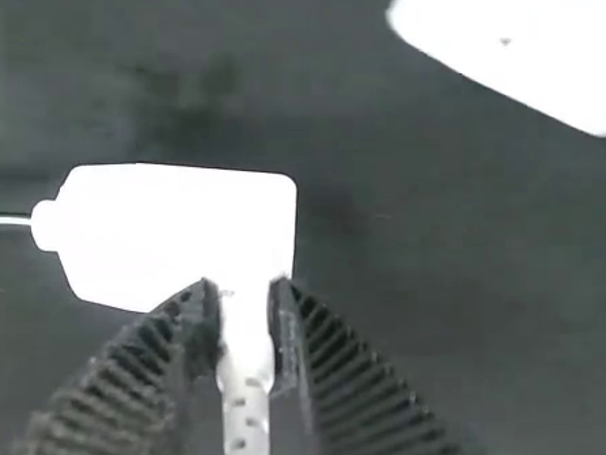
Which of the surface at x=602, y=219 and the gripped plug near x=243, y=409 is at the front, depth-wise?
the gripped plug near x=243, y=409

the depth at the surface at x=205, y=6?
129 millimetres

In terms of distance to the camera, which is greater: the surface at x=534, y=61 or the surface at x=375, y=294?
the surface at x=375, y=294

